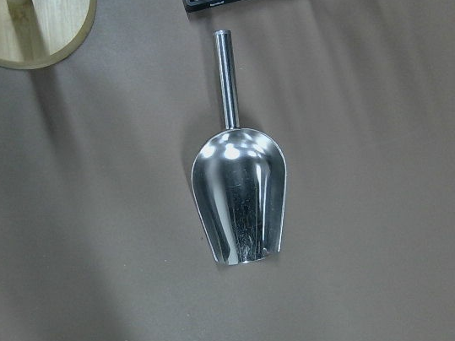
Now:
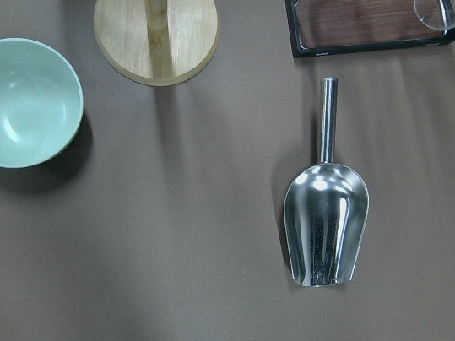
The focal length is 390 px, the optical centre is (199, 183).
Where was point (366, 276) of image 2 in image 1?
[300, 242]
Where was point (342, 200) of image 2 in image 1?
[258, 166]
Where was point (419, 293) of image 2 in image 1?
[358, 250]
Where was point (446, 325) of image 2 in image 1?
[392, 279]
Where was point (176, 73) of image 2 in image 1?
[51, 51]
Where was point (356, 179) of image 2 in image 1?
[267, 141]
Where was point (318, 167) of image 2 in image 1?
[226, 135]
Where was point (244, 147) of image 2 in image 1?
[145, 123]
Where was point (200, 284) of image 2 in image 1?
[119, 282]
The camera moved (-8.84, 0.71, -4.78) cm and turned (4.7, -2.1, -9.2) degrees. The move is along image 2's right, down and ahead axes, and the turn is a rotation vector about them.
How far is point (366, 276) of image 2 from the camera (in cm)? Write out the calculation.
In image 1: (300, 242)
Lens distortion: small
Corrected for the turn = (300, 242) rotated by (-4.7, 2.1, 9.2) degrees = (304, 293)
Disparity in x = 304 − 366 = -62 px
Pixels from centre = 304 − 199 = 105 px
Depth = (focal length × move right − pixels from centre × move ahead) ÷ disparity = (390 × (-8.84) − 105 × (-4.78)) ÷ (-62) = (-3447.6 − (-501.9)) ÷ (-62) = -2945.7 ÷ (-62) = 47.5 cm
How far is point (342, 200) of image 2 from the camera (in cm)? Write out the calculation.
In image 1: (258, 166)
Lens distortion: small
Corrected for the turn = (258, 166) rotated by (-4.7, 2.1, 9.2) degrees = (272, 209)
Disparity in x = 272 − 342 = -70 px
Pixels from centre = 272 − 199 = 73 px
Depth = (focal length × move right − pixels from centre × move ahead) ÷ disparity = (390 × (-8.84) − 73 × (-4.78)) ÷ (-70) = (-3447.6 − (-348.94)) ÷ (-70) = -3098.66 ÷ (-70) = 44.3 cm
